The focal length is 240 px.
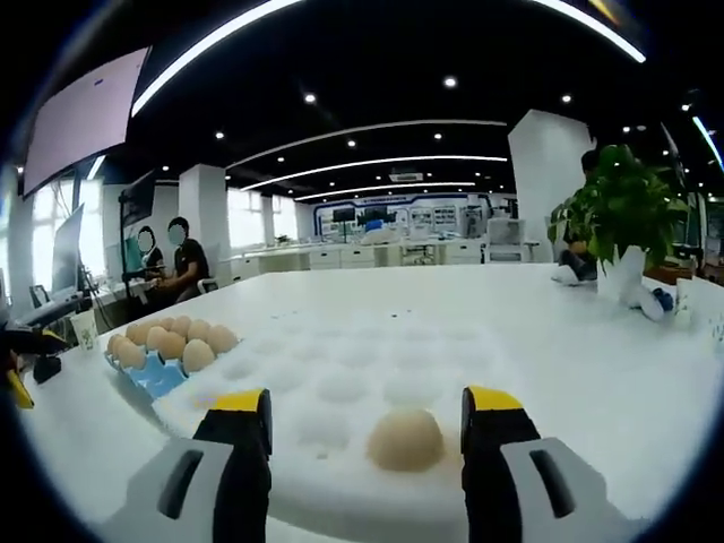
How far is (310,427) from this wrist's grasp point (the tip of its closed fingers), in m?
0.061

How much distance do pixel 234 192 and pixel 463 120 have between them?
17.503ft

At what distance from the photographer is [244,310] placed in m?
0.510

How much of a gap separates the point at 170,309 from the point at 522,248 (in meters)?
3.021

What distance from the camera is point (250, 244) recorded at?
18.064ft

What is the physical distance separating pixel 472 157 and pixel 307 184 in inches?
158.60

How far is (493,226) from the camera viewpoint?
246.1cm

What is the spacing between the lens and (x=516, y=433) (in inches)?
2.44

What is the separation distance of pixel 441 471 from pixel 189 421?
6.66 inches

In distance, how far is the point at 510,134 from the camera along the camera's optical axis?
2.799 metres

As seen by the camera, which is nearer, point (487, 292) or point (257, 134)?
point (487, 292)

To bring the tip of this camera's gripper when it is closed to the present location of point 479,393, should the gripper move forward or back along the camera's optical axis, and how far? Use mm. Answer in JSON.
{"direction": "back", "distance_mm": 36}

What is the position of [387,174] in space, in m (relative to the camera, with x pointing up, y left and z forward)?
(2.660, -0.541, 5.564)

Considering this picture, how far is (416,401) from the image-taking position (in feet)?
0.497

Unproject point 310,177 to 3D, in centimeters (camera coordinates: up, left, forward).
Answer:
(251.1, 133.9, 528.9)

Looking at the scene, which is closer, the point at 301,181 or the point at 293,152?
the point at 293,152

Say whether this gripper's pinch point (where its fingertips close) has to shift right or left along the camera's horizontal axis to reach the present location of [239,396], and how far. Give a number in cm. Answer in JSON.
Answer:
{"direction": "left", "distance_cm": 7.0}

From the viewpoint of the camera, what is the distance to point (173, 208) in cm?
376.1

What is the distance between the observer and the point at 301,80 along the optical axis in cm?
206.4

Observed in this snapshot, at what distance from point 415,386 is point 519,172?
402.8cm

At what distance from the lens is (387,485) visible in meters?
0.082

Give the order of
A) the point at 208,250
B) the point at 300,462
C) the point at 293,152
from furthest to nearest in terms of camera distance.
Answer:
the point at 293,152 → the point at 208,250 → the point at 300,462

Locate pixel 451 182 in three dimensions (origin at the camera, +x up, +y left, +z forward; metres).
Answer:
(2.463, -2.158, 5.365)

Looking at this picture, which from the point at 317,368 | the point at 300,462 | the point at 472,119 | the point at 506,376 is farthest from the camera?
the point at 472,119

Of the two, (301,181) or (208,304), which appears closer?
(208,304)

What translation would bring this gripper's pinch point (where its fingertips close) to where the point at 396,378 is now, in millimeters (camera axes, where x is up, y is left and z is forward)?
(-25, -14, 56)

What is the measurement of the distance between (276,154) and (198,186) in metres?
1.758
